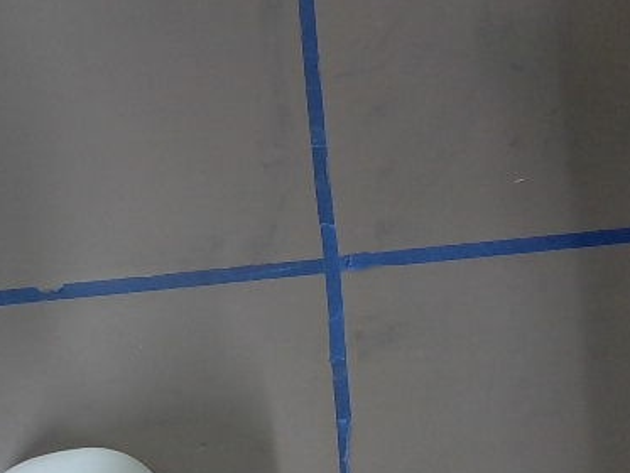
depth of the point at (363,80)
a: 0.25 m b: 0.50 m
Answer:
b
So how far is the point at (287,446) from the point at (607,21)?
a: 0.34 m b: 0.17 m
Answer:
a
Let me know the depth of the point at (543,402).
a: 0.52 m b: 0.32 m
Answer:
a
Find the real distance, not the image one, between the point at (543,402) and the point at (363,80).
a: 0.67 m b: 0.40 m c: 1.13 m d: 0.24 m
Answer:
d
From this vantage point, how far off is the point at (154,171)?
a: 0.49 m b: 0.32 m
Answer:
a
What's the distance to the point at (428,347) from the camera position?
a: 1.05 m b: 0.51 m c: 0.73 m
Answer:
b
